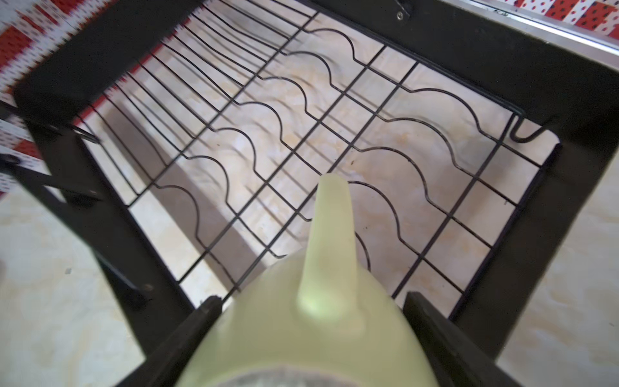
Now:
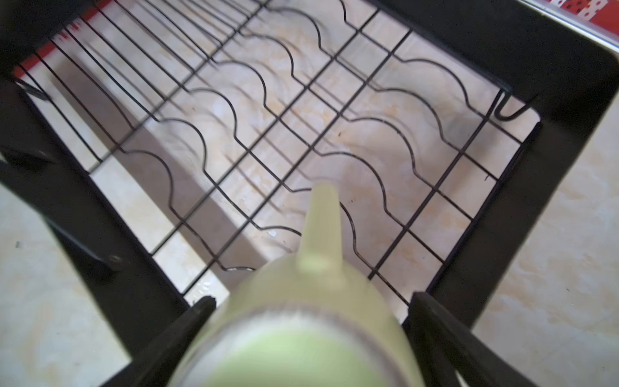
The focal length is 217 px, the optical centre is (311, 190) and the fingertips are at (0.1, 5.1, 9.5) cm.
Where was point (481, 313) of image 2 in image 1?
[506, 342]
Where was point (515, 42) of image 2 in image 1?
[522, 68]
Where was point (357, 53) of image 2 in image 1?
[366, 86]
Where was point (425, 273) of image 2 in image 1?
[444, 302]
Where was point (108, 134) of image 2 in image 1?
[145, 171]
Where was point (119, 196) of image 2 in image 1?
[153, 227]
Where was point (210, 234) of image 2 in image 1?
[231, 262]
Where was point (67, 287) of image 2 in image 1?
[105, 311]
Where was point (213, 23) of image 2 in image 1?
[236, 68]
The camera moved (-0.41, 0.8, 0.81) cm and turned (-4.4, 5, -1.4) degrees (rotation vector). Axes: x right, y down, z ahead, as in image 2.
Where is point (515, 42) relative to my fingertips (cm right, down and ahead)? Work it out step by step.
Match in image 1: (522, 68)
Lens distortion: small
Without the rotation = (522, 68) rotated by (4.4, -5, 1.4) degrees = (499, 61)
Shift in y = 61 − 42 = 19 px
Pixels from centre = 61 − 190 = -129 px
Depth = (focal length × move down − pixels from centre × move ahead) / shift = (217 × 0.8 − (-129) × 0.81) / 19 = (173.6 − (-104.49)) / 19 = 278.09 / 19 = 14.6 cm
Right of the camera ≈ 13.8 cm
Down from the camera ≈ -9.4 cm
Offset = (right, down, depth) − fingertips = (13.8, -9.4, 14.6) − (0.1, 5.1, 9.5) = (13.7, -14.5, 5.1) cm
Between the fingers? no
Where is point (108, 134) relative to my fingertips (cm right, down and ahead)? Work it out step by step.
Match in image 1: (145, 171)
Lens distortion: small, but non-square pixels can throw off triangulation
Depth by eye ≈ 18.5 cm
Right of the camera ≈ -17.4 cm
Down from the camera ≈ -4.4 cm
Offset = (right, down, depth) − fingertips = (-17.4, -4.4, 18.5) − (0.1, 5.1, 9.5) = (-17.5, -9.5, 9.0) cm
Between the fingers? no
